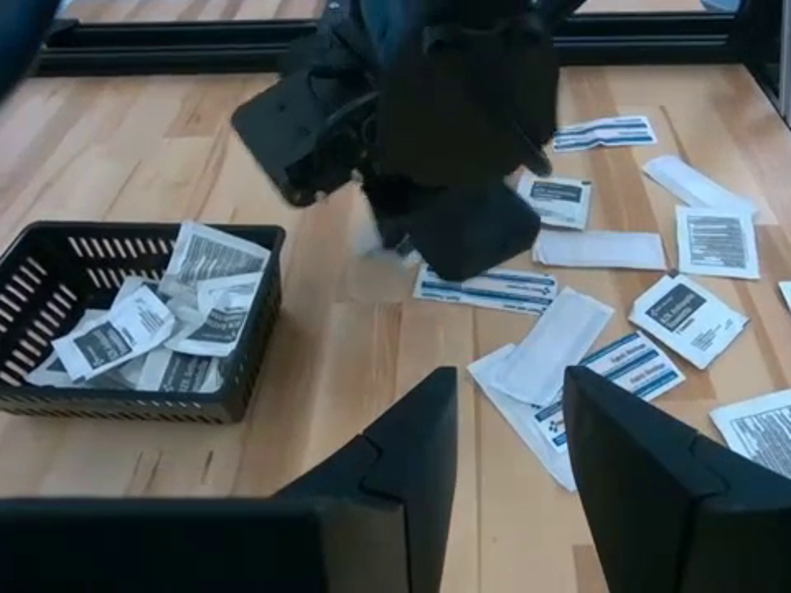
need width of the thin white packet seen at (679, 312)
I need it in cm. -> Somewhere near 5.6 cm.
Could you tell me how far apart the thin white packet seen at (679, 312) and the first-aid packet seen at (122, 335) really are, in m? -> About 0.319 m.
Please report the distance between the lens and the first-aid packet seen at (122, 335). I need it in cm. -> 28.5 cm from the camera.
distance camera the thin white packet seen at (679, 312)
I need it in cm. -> I'd estimate 32.7 cm.
